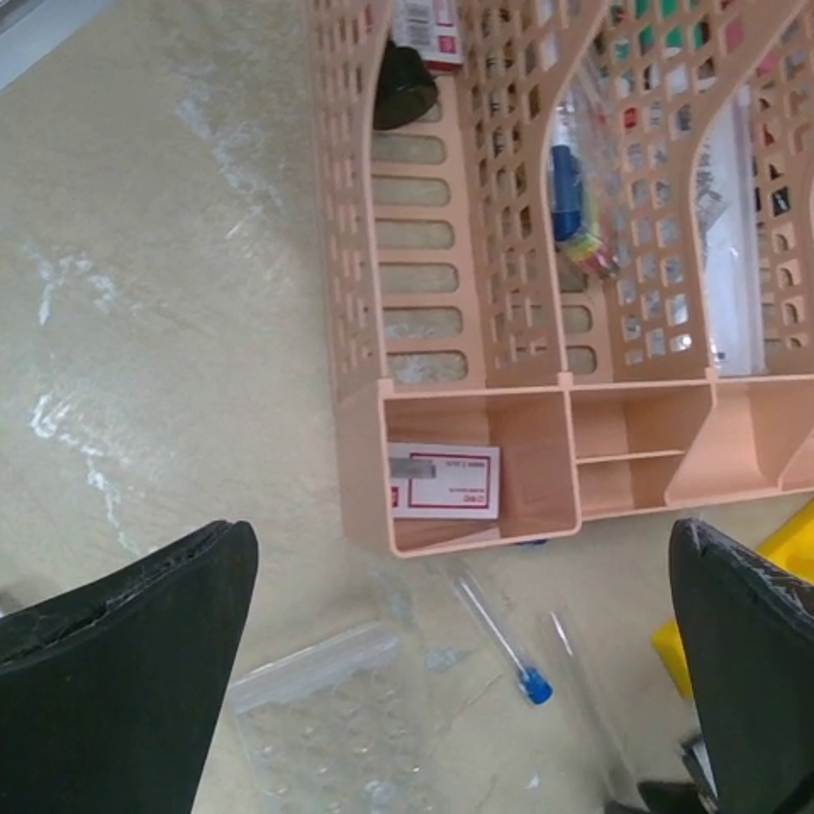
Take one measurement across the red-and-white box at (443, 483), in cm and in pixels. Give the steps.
Actual size ≈ 3.7 cm
Endpoints: (443, 518), (444, 444)
Size in pixels = √((444 − 443)² + (518 − 444)²) = 74 px
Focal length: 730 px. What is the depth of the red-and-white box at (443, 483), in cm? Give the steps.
Depth = focal length × actual size / size in pixels = 730 × 3.7 / 74 = 36.5 cm
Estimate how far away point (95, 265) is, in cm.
32.7
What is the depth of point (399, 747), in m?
0.358
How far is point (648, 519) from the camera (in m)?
0.430
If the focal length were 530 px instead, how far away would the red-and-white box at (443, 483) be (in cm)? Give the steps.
Depth = focal length × actual size / size in pixels = 530 × 3.7 / 74 = 26.5 cm
